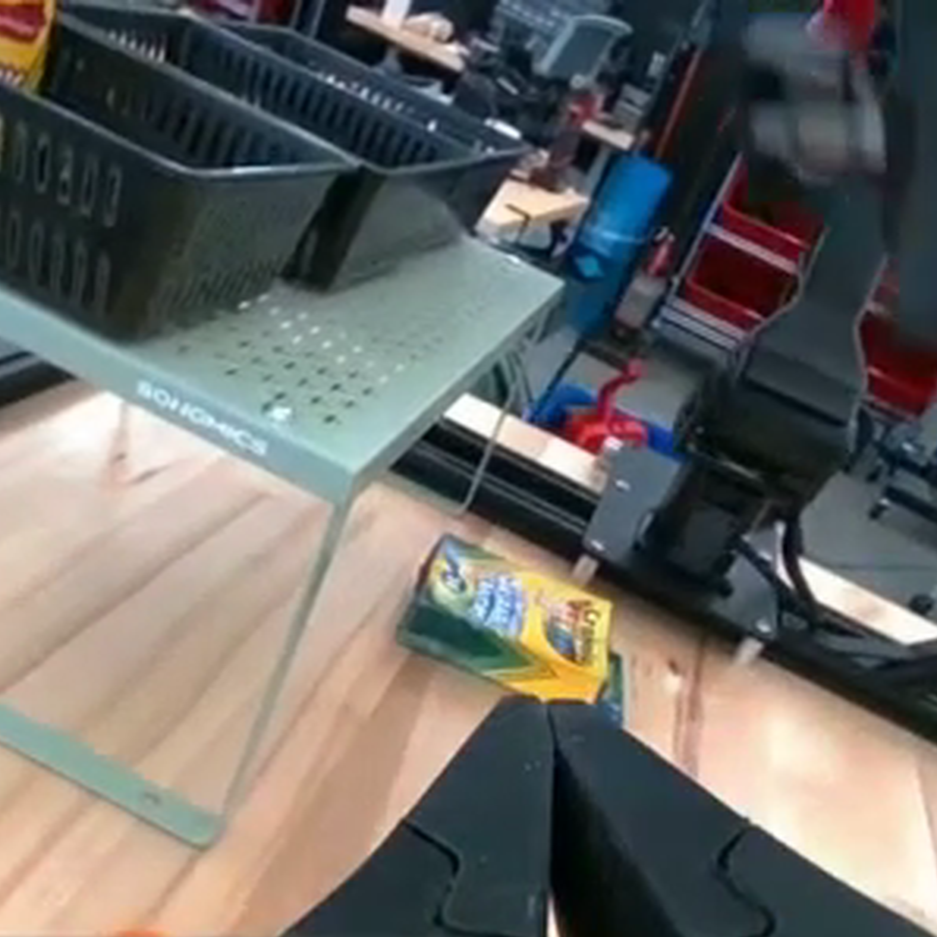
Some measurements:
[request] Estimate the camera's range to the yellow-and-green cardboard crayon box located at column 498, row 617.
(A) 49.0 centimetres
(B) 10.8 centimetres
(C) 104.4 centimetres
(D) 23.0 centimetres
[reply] (A) 49.0 centimetres
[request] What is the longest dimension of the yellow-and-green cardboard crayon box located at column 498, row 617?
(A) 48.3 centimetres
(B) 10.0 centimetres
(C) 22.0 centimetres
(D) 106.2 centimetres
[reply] (B) 10.0 centimetres
